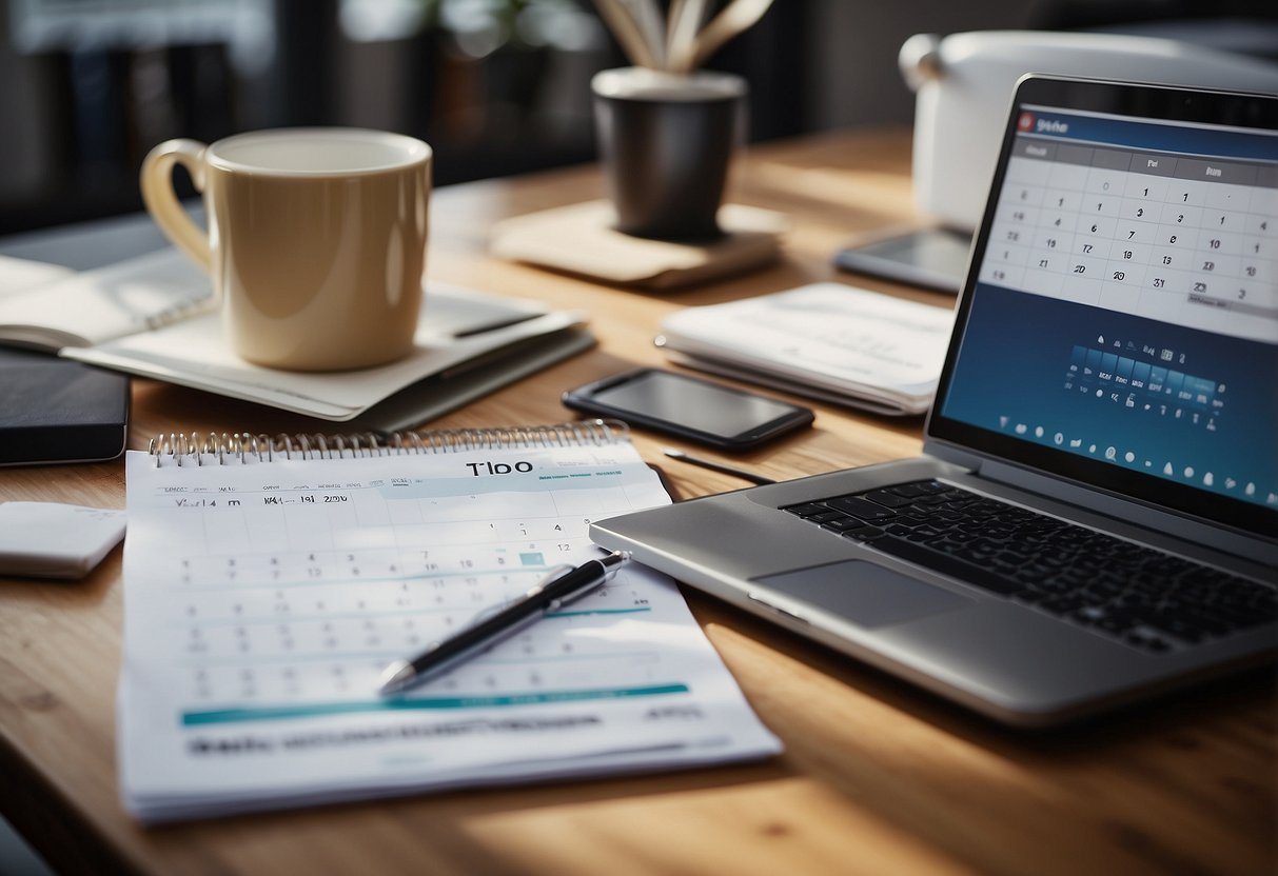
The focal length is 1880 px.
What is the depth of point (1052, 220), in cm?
77.5
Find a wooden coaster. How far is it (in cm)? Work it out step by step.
Pixel: (637, 254)
Edge pixels: (490, 244), (779, 250)
Apparent size = √((779 - 490)² + (250 - 244)²) = 289 px
Physical size ≈ 17.2 cm
Depth = focal length × physical size / apparent size = 1880 × 17.2 / 289 = 111.9 cm
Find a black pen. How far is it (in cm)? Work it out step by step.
Pixel: (502, 622)
Edge pixels: (378, 691), (626, 553)
Apparent size = √((626 - 378)² + (691 - 553)²) = 284 px
Physical size ≈ 10.0 cm
Depth = focal length × physical size / apparent size = 1880 × 10.0 / 284 = 66.2 cm
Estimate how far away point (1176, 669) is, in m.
0.630
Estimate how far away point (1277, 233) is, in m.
0.709
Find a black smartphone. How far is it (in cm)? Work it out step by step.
Pixel: (689, 409)
Edge pixels: (564, 394), (809, 424)
Apparent size = √((809 - 564)² + (424 - 394)²) = 247 px
Physical size ≈ 11.5 cm
Depth = focal length × physical size / apparent size = 1880 × 11.5 / 247 = 87.5 cm
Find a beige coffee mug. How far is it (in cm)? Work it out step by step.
Pixel: (306, 240)
Edge pixels: (155, 148), (418, 310)
Apparent size = √((418 - 155)² + (310 - 148)²) = 309 px
Physical size ≈ 14.1 cm
Depth = focal length × physical size / apparent size = 1880 × 14.1 / 309 = 85.8 cm
